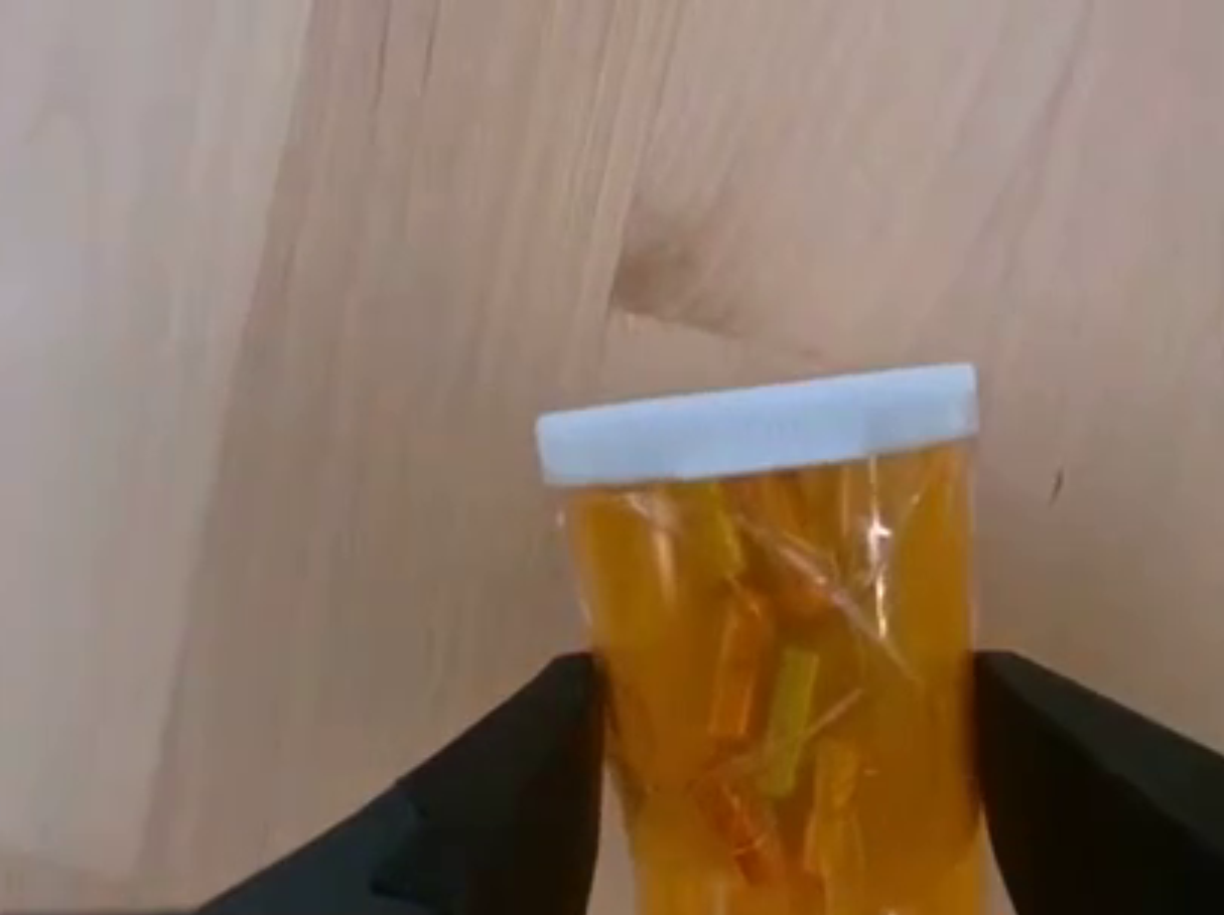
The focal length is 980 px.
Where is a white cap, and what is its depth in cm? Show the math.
Position in the image: (823, 421)
Edge pixels: (538, 455), (973, 403)
Apparent size = √((973 − 538)² + (455 − 403)²) = 438 px
Actual size ≈ 4.3 cm
Depth = focal length × actual size ÷ apparent size = 980 × 4.3 ÷ 438 = 9.6 cm
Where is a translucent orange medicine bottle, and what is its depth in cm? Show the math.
Position in the image: (763, 499)
Edge pixels: (610, 752), (970, 709)
Apparent size = √((970 − 610)² + (752 − 709)²) = 363 px
Actual size ≈ 3.6 cm
Depth = focal length × actual size ÷ apparent size = 980 × 3.6 ÷ 363 = 9.7 cm
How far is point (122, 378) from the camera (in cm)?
11.9
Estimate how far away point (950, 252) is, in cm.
11.0
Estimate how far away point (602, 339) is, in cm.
11.4
